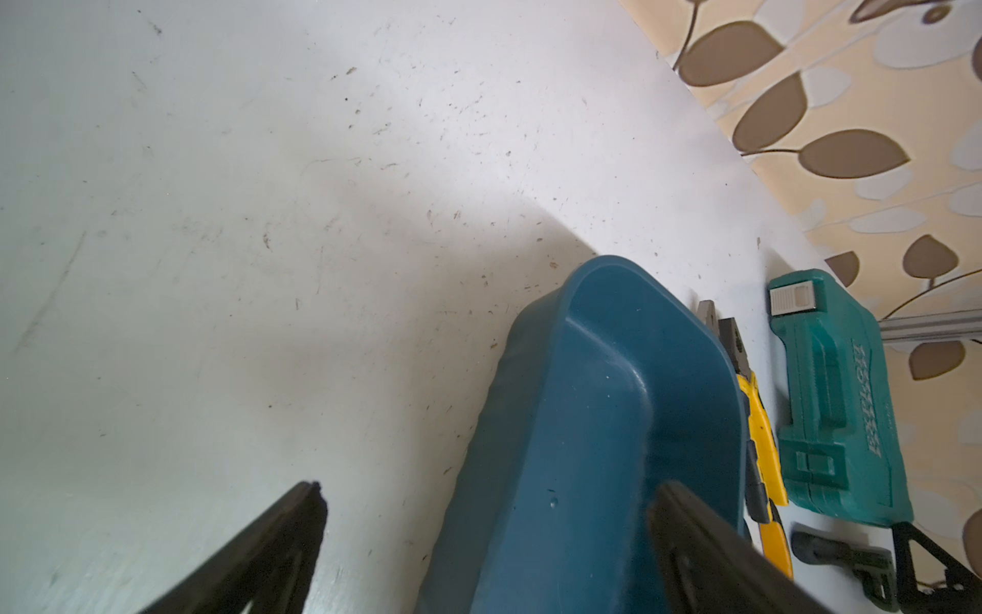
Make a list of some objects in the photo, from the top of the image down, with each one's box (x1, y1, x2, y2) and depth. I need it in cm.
1. blue plastic bin: [416, 256, 747, 614], 24.9 cm
2. teal plastic tool case: [769, 270, 913, 527], 32.5 cm
3. yellow and black pliers: [697, 301, 793, 579], 31.4 cm

